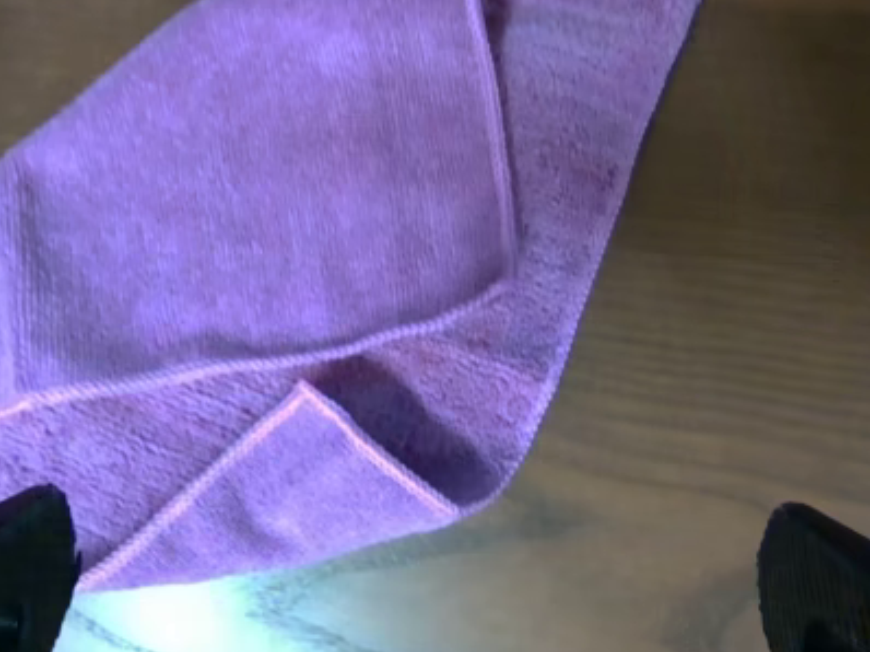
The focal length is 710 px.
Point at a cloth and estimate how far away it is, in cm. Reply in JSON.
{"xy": [224, 322], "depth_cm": 24.0}
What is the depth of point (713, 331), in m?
0.24
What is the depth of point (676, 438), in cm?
23.6
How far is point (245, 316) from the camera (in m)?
0.24
